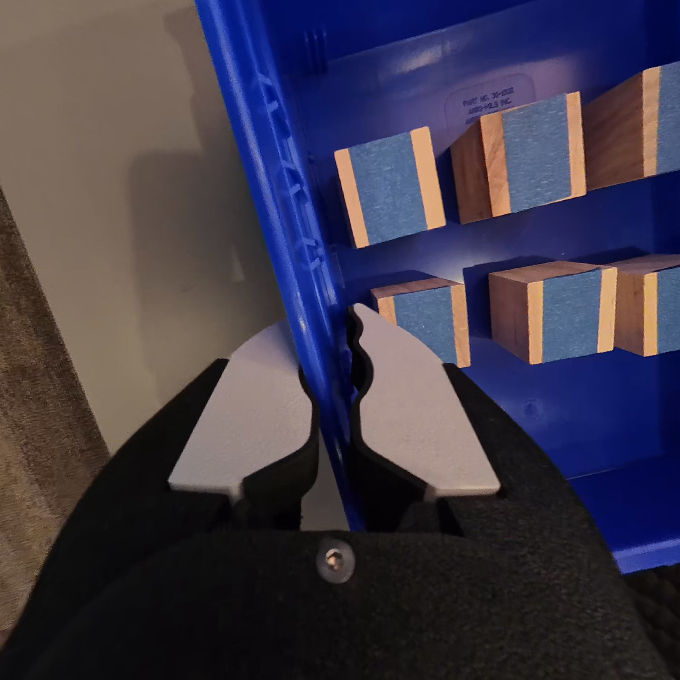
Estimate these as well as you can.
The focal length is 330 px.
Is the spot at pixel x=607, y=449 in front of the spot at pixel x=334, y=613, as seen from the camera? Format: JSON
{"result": false}
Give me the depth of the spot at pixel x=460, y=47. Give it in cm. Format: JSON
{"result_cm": 15.1}
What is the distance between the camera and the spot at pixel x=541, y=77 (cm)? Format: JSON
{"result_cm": 15.5}
